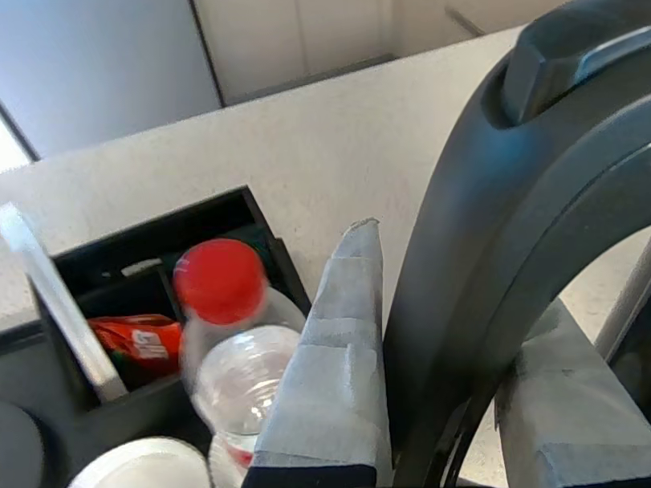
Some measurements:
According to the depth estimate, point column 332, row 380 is 8.4 cm from the camera.
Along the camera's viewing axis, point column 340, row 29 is 186.6 cm out.
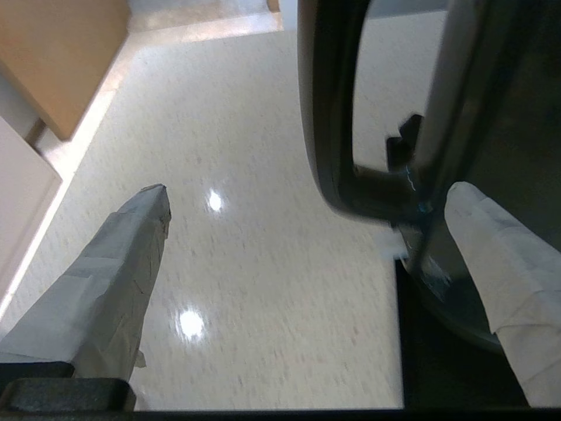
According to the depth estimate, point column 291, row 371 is 26.1 cm from the camera.
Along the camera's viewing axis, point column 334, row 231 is 32.0 cm out.
